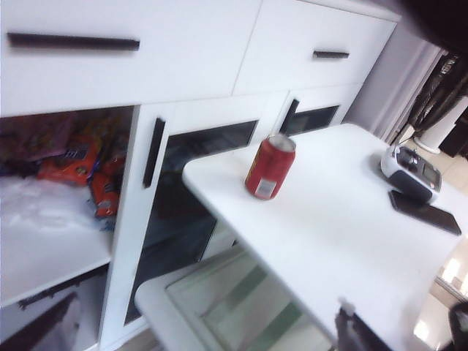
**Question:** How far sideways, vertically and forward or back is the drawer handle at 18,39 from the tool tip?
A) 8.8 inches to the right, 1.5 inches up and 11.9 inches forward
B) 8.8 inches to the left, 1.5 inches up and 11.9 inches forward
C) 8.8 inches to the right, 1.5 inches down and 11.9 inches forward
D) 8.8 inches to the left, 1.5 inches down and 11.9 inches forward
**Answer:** B) 8.8 inches to the left, 1.5 inches up and 11.9 inches forward

